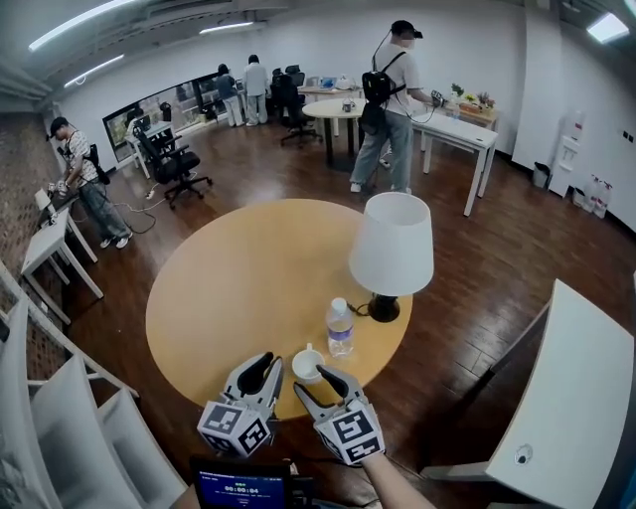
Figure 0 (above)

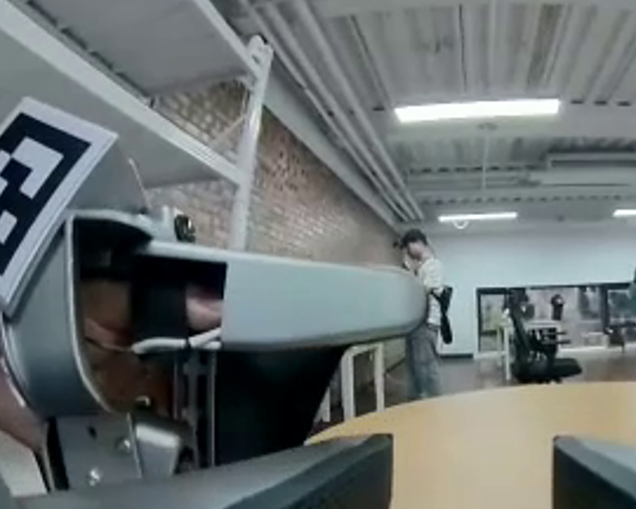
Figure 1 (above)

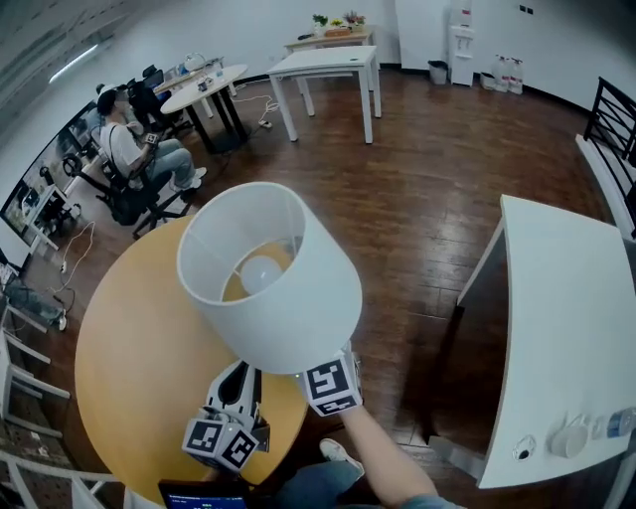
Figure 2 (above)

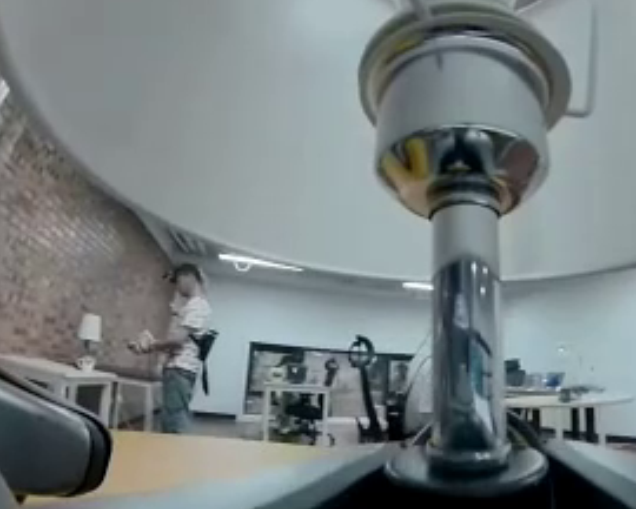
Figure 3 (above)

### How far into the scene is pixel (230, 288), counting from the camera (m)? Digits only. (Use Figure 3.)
5.10

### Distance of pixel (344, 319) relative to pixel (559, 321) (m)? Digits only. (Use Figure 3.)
2.94

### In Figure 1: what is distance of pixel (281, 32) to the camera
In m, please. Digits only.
1.90

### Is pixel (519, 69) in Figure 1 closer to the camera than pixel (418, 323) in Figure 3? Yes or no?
Yes.

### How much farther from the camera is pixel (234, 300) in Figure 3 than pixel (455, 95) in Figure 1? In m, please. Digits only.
2.27

